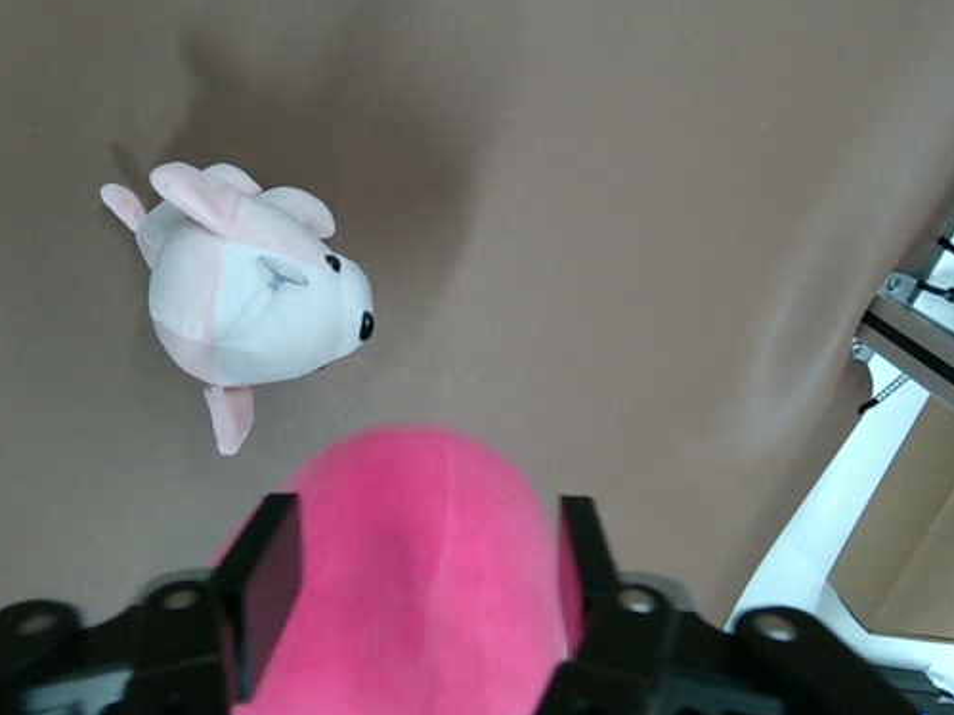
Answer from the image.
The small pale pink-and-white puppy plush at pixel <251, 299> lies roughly 21 centimetres from the fingertips.
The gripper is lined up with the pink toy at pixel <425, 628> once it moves 0 centimetres to the left and 2 centimetres down.
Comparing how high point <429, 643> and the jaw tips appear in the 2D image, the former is lower.
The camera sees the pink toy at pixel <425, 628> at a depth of 18 centimetres.
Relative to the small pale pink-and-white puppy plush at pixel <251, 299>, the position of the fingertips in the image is lower.
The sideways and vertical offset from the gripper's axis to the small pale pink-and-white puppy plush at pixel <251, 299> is 9 centimetres to the left and 4 centimetres up.
